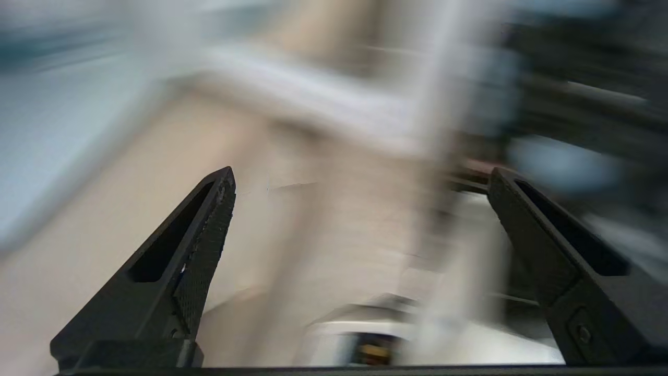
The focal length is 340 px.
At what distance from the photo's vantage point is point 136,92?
47.9 centimetres

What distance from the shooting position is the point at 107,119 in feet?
1.449

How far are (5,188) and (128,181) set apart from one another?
0.117 m

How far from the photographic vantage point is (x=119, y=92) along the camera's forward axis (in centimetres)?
46.3

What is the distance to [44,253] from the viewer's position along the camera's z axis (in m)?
0.378

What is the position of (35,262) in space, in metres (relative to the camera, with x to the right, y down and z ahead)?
(-0.339, 0.082, 0.377)

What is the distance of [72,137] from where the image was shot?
0.425m

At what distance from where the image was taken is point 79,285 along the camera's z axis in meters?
0.356

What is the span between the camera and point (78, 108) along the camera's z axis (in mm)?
452

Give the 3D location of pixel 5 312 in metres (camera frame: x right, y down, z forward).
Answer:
(-0.340, 0.125, 0.345)

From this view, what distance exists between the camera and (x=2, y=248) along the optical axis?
1.214 ft

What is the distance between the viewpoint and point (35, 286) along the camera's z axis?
1.206 ft

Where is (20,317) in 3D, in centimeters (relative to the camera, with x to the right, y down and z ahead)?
(-33.6, 13.5, 35.7)
